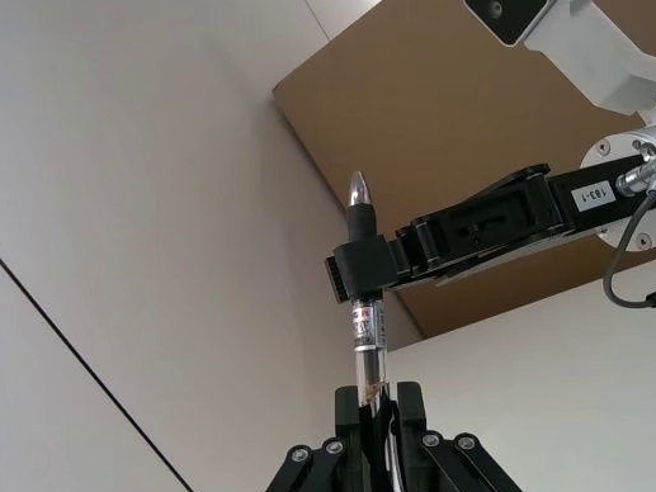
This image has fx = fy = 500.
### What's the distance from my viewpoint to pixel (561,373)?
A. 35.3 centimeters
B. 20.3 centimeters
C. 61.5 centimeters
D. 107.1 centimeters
C

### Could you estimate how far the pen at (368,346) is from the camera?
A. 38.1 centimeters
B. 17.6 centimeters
B

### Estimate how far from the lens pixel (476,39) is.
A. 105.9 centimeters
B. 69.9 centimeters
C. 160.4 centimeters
B

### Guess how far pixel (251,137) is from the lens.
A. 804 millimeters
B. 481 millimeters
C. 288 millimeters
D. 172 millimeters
A

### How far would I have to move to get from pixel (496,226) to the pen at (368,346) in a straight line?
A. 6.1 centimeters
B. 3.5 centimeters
A

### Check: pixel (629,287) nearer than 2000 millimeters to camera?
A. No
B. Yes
B

